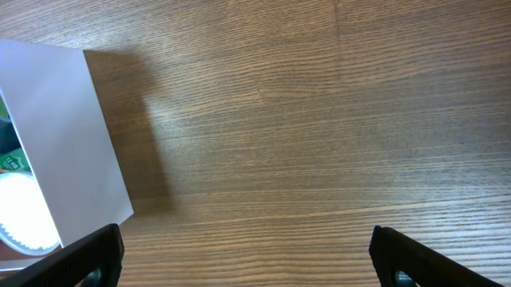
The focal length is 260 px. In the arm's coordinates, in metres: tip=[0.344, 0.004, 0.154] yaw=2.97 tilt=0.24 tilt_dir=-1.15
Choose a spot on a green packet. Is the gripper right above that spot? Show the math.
Green packet: at (13, 159)
Where the gripper would land: (277, 140)
Error right in the image ≈ -0.216 m
Error up in the image ≈ -0.009 m
Image right, in the arm's axes = (cos(yaw), sin(yaw)) = (cos(2.97), sin(2.97)) = (-0.985, 0.171)
Image up, in the arm's axes = (-sin(yaw), cos(yaw)) = (-0.171, -0.985)
Move = error right * image right + error up * image up = -0.216 * (-0.985, 0.171) + (-0.009) * (-0.171, -0.985) = (0.214, -0.028) m
New position = tip + move = (0.344, 0.004) + (0.214, -0.028) = (0.558, -0.024) m
Length of the move = sqrt(0.214^2 + (-0.028)^2) = 0.216 m
Lined up (within 0.02 m)? 0.216 >= 0.02, so no
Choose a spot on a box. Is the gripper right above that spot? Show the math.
Box: at (46, 87)
Where the gripper would land: (277, 140)
Error right in the image ≈ -0.195 m
Error up in the image ≈ 0.050 m
Image right, in the arm's axes = (cos(yaw), sin(yaw)) = (cos(2.97), sin(2.97)) = (-0.985, 0.171)
Image up, in the arm's axes = (-sin(yaw), cos(yaw)) = (-0.171, -0.985)
Move = error right * image right + error up * image up = -0.195 * (-0.985, 0.171) + 0.050 * (-0.171, -0.985) = (0.184, -0.083) m
New position = tip + move = (0.344, 0.004) + (0.184, -0.083) = (0.528, -0.079) m
Length of the move = sqrt(0.184^2 + (-0.083)^2) = 0.202 m
Lined up (within 0.02 m)? 0.202 >= 0.02, so no
